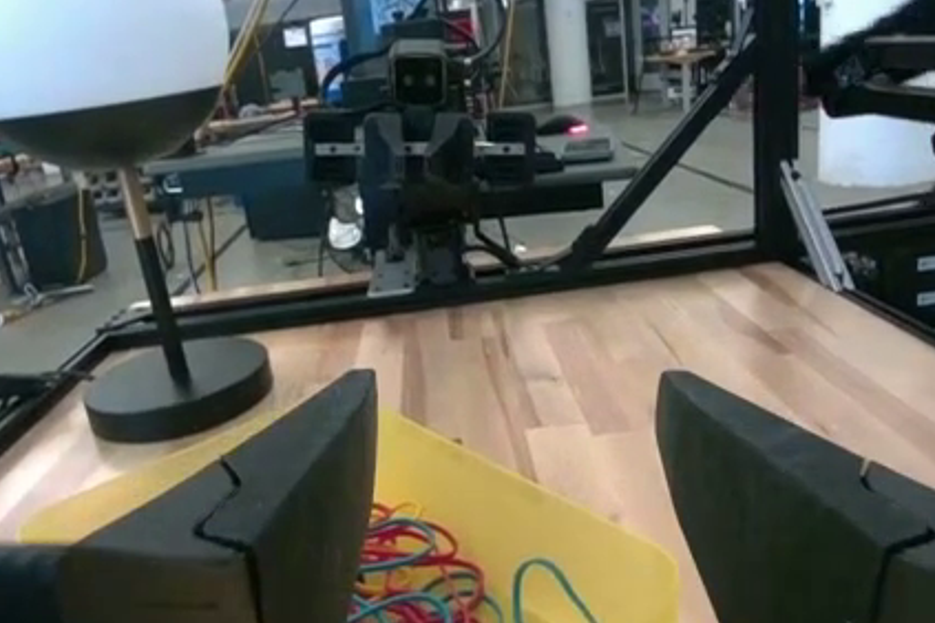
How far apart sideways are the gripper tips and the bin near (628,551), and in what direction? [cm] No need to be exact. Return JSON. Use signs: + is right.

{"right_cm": 5}

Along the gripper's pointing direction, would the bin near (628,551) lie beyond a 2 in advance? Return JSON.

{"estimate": true}

